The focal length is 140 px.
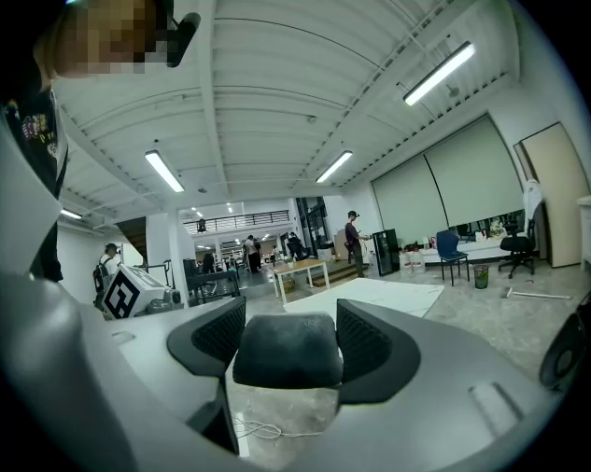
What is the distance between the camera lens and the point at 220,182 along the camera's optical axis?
2619 mm

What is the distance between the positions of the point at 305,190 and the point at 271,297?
3.322 meters

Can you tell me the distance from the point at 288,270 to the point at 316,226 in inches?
134.41

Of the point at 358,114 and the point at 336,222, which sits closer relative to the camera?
the point at 358,114

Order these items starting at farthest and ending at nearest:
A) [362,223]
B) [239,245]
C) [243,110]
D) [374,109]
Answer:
1. [239,245]
2. [362,223]
3. [374,109]
4. [243,110]

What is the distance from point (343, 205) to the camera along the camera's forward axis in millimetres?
5158

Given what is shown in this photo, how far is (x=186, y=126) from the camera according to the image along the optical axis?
1.274m

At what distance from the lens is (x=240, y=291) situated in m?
3.591

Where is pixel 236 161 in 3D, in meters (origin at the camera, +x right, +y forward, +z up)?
(-1.145, 2.421, 1.442)

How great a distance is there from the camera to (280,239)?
552.8 centimetres

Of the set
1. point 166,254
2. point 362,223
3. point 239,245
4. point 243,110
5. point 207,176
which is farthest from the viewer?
point 239,245

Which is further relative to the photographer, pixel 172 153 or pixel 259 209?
pixel 259 209

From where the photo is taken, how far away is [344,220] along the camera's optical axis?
526.4 cm

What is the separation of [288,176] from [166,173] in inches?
105.50

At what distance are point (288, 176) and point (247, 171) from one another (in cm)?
111.1

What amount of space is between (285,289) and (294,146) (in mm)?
3319

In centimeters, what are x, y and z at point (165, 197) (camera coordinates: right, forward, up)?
(-333.9, 276.8, 97.2)

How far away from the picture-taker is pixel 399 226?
3.439 meters

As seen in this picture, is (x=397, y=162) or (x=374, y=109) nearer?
(x=374, y=109)

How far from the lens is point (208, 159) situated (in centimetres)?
207.9

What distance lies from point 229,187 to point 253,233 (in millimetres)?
2330

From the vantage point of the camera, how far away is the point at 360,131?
82.76 inches

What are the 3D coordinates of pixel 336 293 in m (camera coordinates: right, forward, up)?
(0.295, 0.958, -0.415)
